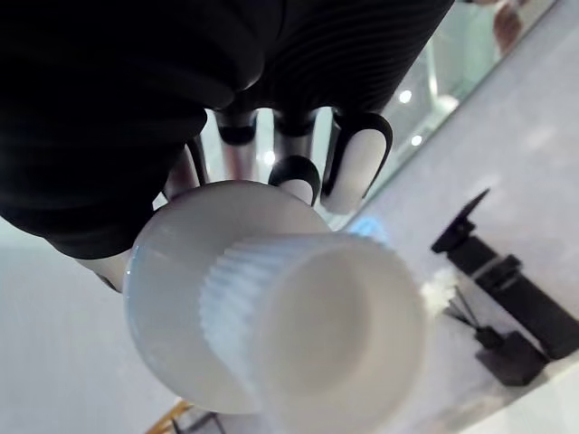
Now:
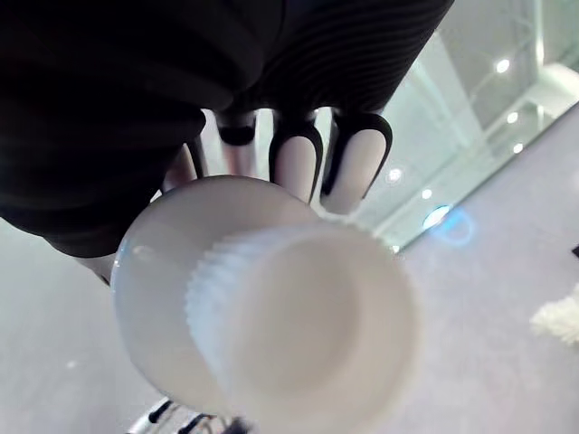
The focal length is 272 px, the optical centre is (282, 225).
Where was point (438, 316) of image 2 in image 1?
hidden
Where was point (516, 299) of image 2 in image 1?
hidden
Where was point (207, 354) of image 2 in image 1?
on the gripper
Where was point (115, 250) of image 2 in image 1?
on the gripper
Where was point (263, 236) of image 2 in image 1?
moved
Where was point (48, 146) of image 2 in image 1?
on the gripper
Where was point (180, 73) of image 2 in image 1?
on the gripper
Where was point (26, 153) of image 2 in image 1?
on the gripper
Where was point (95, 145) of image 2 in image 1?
on the gripper
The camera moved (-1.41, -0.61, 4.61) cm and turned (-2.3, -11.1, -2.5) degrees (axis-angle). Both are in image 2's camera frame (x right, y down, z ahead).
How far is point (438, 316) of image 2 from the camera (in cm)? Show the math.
In image 1: hidden, so can't triangulate
Depth ~ 42.5 cm
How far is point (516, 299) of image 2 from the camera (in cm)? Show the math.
In image 1: hidden, so can't triangulate
Depth ~ 36.0 cm
